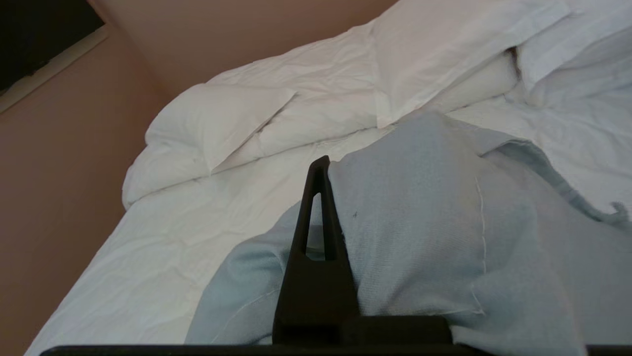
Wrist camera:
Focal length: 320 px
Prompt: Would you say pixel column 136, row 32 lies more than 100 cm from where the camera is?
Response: Yep.

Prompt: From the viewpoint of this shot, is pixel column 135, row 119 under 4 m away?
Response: Yep.

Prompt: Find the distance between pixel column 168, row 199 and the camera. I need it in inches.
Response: The depth is 52.7 in.

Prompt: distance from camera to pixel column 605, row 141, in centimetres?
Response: About 72.0 cm from the camera.

